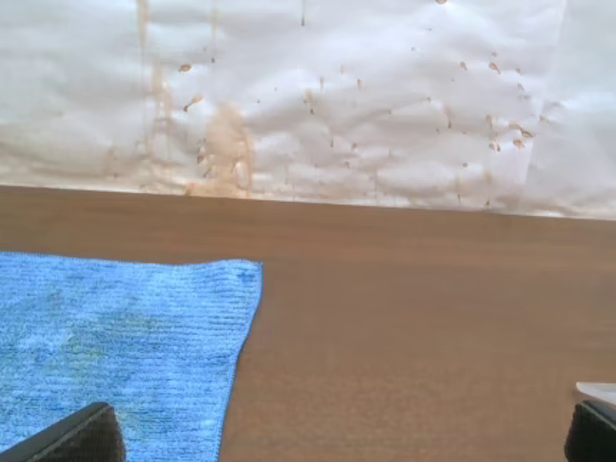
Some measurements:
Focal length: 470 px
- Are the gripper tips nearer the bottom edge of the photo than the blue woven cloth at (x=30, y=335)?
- Yes.
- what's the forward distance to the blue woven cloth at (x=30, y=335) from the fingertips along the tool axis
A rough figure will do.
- The blue woven cloth at (x=30, y=335) is 8 in ahead.
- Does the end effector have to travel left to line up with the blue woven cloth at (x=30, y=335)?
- Yes
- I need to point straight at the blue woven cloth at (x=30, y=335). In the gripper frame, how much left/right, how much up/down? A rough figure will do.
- In gripper coordinates, pointing the fingers straight at the blue woven cloth at (x=30, y=335) calls for a shift of 10 in left and 5 in down.
